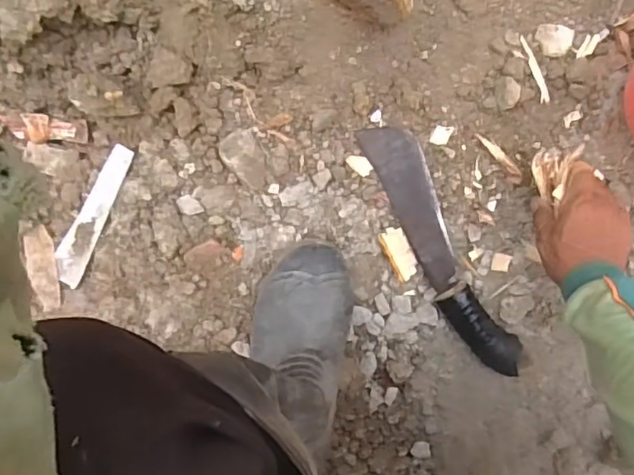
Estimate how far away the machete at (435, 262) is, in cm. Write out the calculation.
Endpoints: (376, 127), (505, 376)
Physical size ≈ 32.2 cm
Apparent size = √((505 − 376)² + (376 − 127)²) = 280 px
Focal length ≈ 570 px
Depth = focal length × physical size ÷ apparent size = 570 × 32.2 ÷ 280 = 65.5 cm
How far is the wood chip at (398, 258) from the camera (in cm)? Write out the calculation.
Endpoints: (386, 229), (411, 277)
Physical size ≈ 6.4 cm
Apparent size = √((411 − 386)² + (277 − 229)²) = 54 px
Depth = focal length × physical size ÷ apparent size = 570 × 6.4 ÷ 54 = 67.6 cm
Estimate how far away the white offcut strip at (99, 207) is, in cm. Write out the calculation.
Endpoints: (120, 144), (61, 284)
Physical size ≈ 16.5 cm
Apparent size = √((120 − 61)² + (284 − 144)²) = 152 px
Depth = focal length × physical size ÷ apparent size = 570 × 16.5 ÷ 152 = 61.9 cm
